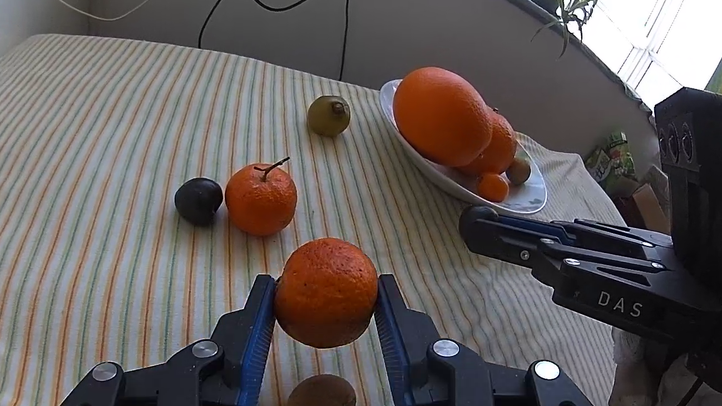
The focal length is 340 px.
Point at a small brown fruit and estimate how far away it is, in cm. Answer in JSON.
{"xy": [322, 405], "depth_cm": 10.4}
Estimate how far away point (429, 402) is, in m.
0.063
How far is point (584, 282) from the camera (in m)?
0.098
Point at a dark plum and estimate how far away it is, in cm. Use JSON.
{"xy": [199, 201], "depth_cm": 16.2}
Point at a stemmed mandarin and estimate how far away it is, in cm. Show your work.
Pixel: (261, 198)
Opposite edges: (253, 163), (271, 235)
Span in the image = sqrt((271 - 253)^2 + (235 - 163)^2) = 74 px
True span: about 3.7 cm
Distance = focal length * true span / span in the image = 340 * 3.7 / 74 = 17.0 cm
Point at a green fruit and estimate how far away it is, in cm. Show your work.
Pixel: (328, 114)
Opposite edges: (306, 116), (350, 116)
Span in the image = 350 - 306 = 44 px
True span: about 3.3 cm
Distance = focal length * true span / span in the image = 340 * 3.3 / 44 = 25.5 cm
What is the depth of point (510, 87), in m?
0.579
